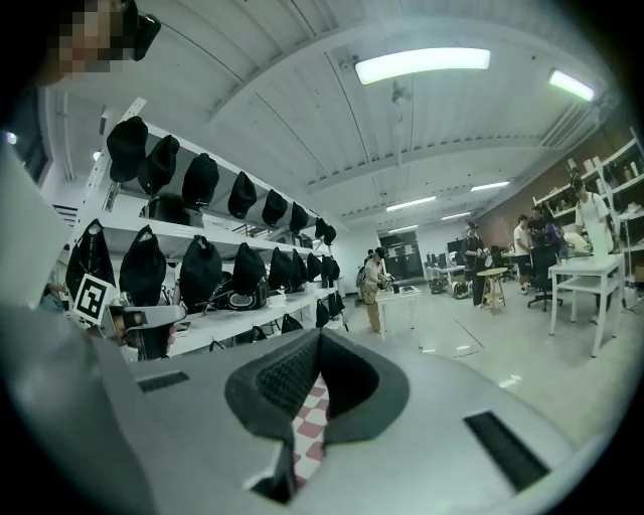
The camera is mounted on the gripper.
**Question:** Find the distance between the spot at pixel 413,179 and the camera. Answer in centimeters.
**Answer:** Roughly 276.1cm

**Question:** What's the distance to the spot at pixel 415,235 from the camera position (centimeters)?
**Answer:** Roughly 429.3cm

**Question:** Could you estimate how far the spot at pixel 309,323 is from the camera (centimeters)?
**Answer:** Roughly 180.8cm

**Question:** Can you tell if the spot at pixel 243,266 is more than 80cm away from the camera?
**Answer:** No

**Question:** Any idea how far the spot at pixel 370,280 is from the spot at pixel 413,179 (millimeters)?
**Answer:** Roughly 2347mm

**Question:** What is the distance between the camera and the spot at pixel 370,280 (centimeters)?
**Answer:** Roughly 258.7cm

